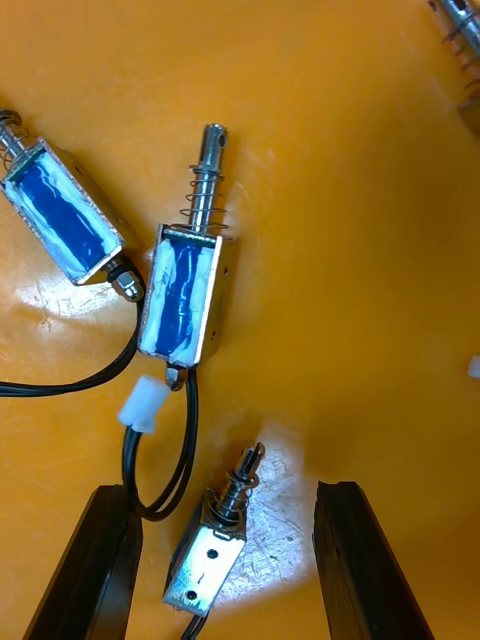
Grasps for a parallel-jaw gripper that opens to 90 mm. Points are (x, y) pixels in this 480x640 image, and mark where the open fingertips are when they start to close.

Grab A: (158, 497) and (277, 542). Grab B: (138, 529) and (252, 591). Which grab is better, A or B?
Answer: B

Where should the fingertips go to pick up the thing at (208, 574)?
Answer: [[124, 556], [288, 554]]

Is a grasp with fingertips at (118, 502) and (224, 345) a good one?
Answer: No

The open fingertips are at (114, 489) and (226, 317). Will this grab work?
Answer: No

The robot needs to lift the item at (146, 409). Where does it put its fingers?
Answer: [[99, 437], [239, 438]]

